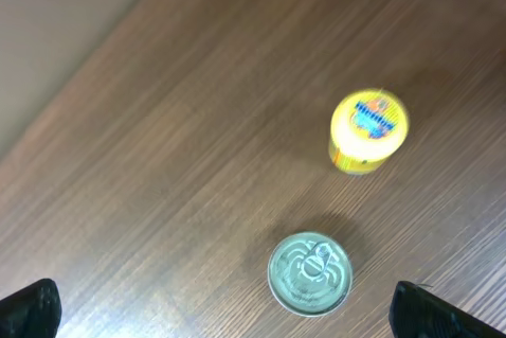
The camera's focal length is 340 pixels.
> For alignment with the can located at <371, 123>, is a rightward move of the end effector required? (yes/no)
Yes.
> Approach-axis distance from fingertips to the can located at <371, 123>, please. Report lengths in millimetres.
182 millimetres more.
